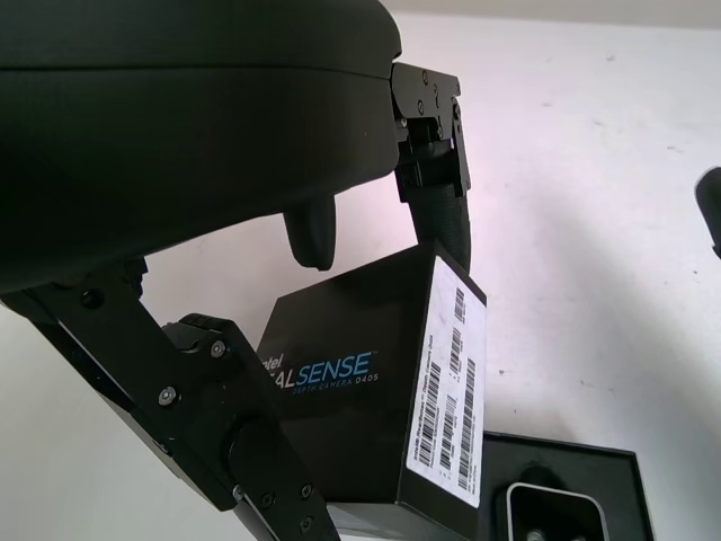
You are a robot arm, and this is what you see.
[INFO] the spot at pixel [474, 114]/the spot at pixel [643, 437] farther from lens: the spot at pixel [474, 114]
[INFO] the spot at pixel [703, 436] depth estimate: 245 mm
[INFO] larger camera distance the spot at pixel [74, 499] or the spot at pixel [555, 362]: the spot at pixel [555, 362]
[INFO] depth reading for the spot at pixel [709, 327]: 279 mm
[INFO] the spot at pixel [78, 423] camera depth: 245 mm
